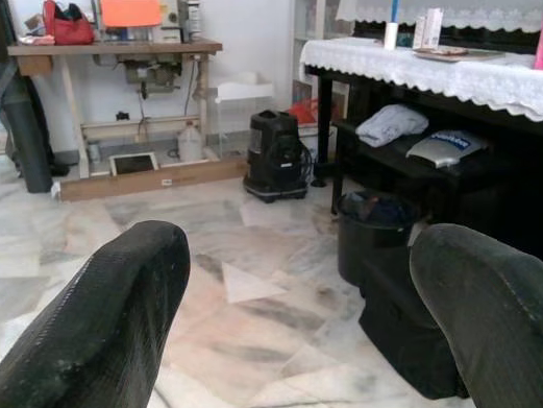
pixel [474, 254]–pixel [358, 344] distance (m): 1.2
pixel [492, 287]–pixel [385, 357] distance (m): 1.2
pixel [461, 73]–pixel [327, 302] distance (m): 0.8
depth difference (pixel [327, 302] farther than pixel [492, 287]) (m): 1.3
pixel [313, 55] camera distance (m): 1.9
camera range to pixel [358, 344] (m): 1.2
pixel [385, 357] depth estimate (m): 1.2
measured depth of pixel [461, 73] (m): 1.3
